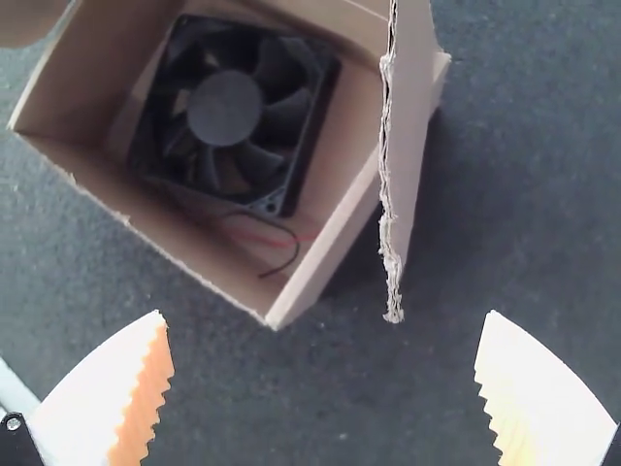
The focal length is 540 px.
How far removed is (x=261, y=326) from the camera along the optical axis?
0.295 metres

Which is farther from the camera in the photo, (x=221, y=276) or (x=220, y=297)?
(x=220, y=297)

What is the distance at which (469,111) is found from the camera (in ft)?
0.897

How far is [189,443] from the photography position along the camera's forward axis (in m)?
0.305

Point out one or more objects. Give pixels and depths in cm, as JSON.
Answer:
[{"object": "cooling fan", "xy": [231, 116], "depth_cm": 26.6}]

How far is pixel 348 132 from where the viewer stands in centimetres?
28.2

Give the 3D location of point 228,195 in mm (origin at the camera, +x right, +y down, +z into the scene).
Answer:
(-47, -26, 281)

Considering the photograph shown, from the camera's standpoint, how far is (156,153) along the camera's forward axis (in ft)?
0.917

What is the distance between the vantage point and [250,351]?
297 millimetres

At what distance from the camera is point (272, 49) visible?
262 millimetres

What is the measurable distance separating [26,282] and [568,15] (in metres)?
0.401

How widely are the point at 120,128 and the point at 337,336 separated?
0.601 ft

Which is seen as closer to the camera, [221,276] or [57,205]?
[221,276]

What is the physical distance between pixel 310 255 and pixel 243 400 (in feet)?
0.449

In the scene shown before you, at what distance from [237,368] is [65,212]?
154 mm

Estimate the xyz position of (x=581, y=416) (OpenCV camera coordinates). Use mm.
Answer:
(58, 37, 97)

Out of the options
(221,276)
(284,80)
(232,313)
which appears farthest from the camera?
(232,313)

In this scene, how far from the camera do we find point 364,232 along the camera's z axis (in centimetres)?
28.4
